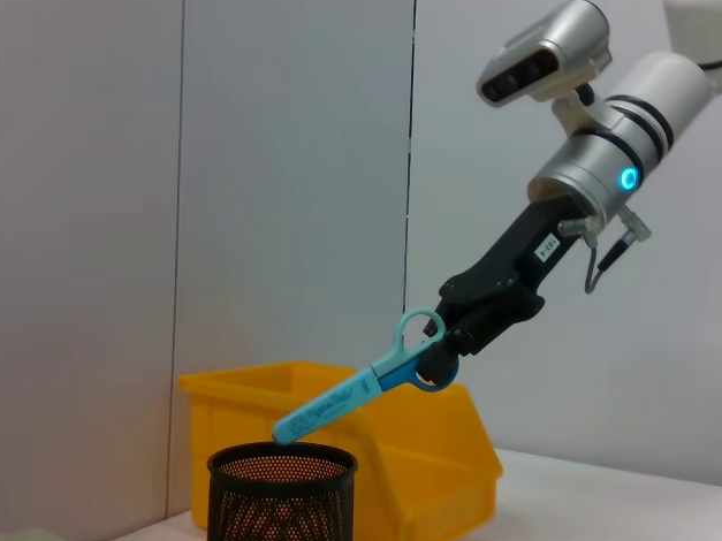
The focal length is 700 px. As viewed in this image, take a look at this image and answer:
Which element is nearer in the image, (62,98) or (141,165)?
(62,98)

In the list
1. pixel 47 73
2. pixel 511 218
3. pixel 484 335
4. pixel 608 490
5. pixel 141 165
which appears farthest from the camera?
pixel 511 218

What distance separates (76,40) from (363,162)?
39.0 centimetres

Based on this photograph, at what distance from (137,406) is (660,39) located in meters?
0.666

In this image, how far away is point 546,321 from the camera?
844 millimetres

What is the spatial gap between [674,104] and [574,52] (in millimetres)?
99

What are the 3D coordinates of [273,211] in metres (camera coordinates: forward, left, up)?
(0.686, 0.086, 0.058)

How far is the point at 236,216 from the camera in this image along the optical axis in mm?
642

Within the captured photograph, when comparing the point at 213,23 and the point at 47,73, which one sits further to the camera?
the point at 213,23

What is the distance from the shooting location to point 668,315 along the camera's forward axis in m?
0.781

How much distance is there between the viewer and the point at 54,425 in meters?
0.493

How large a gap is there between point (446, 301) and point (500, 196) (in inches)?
18.83

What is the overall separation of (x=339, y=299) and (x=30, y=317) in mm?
378

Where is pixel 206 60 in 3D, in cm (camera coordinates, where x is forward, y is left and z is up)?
(60.3, 13.2, 18.0)

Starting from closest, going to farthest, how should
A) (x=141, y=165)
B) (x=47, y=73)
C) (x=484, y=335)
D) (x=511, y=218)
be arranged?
(x=484, y=335)
(x=47, y=73)
(x=141, y=165)
(x=511, y=218)

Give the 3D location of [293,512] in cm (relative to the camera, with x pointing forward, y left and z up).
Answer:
(35.1, 3.4, -12.1)

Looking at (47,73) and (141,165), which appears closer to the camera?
(47,73)

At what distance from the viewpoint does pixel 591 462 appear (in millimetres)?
817

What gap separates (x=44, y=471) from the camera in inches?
19.19

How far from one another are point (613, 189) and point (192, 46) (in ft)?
1.185

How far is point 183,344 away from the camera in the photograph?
1.943ft

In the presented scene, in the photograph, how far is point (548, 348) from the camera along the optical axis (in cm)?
84.2

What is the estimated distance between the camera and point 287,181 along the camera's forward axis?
2.311 feet
